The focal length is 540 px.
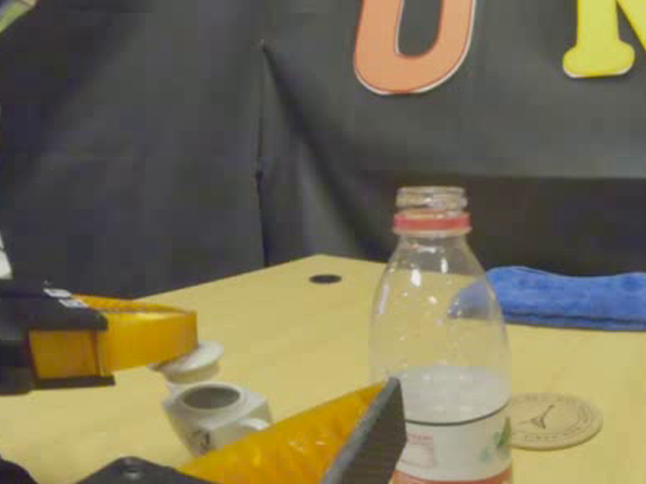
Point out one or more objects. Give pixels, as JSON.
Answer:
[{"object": "open white teapot", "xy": [218, 412]}, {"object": "clear water bottle", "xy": [450, 381]}]

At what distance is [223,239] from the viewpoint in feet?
3.977

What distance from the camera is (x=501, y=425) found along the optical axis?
0.193 meters

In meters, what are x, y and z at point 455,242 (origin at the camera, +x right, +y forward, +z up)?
(0.053, 0.204, -0.001)

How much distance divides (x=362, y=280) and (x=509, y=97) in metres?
0.409

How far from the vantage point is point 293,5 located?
113.9 cm

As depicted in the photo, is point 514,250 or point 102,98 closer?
point 514,250

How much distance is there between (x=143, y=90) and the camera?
1107 millimetres

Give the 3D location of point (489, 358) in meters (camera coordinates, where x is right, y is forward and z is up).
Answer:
(0.060, 0.189, -0.052)

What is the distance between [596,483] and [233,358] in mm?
391

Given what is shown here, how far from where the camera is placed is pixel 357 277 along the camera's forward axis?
88.5 cm

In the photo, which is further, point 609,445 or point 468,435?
point 609,445

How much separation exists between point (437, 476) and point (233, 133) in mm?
1105

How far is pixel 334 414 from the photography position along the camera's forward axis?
0.451 ft

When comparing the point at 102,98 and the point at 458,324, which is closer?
the point at 458,324

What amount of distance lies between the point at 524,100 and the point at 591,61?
0.126 metres

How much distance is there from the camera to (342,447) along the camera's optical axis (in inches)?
4.66

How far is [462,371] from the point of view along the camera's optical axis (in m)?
0.186
